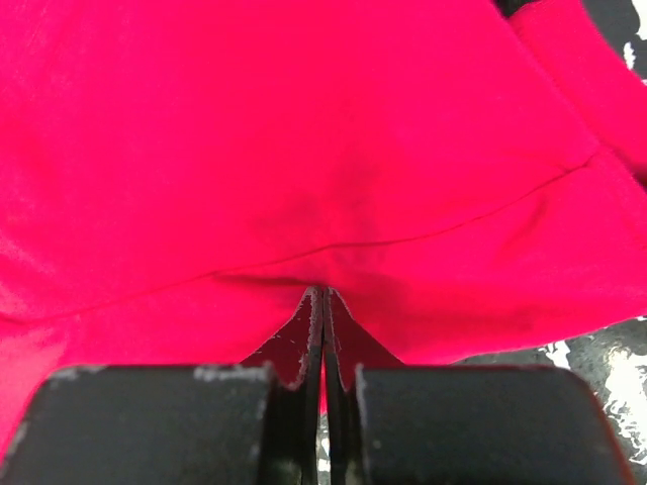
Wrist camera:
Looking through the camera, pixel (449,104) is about 0.13 m away.
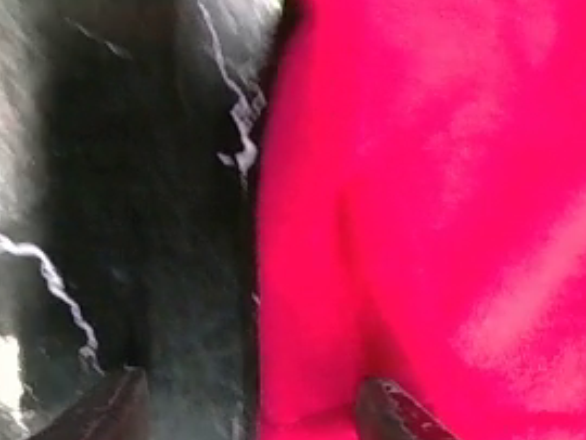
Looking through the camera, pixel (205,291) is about 0.15 m away.
